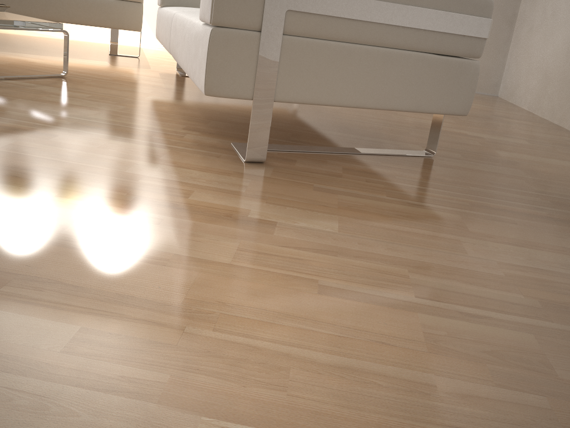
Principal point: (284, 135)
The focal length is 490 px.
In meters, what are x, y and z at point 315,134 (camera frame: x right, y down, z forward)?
(0.12, -0.01, 1.89)

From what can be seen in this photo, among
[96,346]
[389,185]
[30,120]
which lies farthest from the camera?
[30,120]

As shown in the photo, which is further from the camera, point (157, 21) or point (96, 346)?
point (157, 21)

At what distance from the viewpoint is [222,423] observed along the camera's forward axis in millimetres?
523

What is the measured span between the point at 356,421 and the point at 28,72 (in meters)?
2.26

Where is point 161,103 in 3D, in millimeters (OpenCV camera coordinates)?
(-515, -133, 2036)

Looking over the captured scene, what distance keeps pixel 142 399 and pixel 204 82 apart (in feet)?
2.92

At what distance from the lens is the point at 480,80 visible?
416 centimetres

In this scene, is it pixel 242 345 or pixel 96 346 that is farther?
pixel 242 345

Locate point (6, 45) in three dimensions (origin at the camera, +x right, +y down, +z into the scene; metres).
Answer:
(-1.76, -0.57, 3.09)

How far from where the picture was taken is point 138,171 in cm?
122

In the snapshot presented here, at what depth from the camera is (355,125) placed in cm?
216

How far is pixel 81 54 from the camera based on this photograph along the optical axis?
10.3ft

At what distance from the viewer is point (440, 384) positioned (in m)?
0.63

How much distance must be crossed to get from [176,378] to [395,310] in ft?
1.20

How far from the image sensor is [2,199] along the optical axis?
968 millimetres

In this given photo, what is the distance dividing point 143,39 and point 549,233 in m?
3.91

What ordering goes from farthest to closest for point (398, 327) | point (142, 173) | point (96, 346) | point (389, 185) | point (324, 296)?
point (389, 185), point (142, 173), point (324, 296), point (398, 327), point (96, 346)

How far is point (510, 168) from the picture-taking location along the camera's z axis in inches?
70.2

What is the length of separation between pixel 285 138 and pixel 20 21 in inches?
50.0

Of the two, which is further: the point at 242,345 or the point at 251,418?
the point at 242,345

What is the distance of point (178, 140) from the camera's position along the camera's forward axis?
1.54 m

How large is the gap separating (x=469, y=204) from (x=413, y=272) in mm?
501
